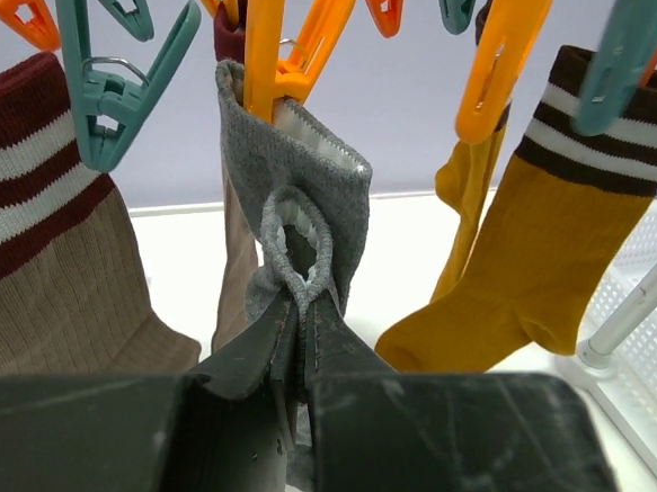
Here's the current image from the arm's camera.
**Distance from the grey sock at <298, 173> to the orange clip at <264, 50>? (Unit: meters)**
About 0.037m

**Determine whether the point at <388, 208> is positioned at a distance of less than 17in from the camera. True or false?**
False

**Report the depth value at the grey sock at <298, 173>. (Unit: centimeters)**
About 13.9cm

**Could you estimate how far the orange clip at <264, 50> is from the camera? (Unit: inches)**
About 4.9in

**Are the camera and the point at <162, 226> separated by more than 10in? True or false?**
True

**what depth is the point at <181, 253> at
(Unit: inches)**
About 22.4in

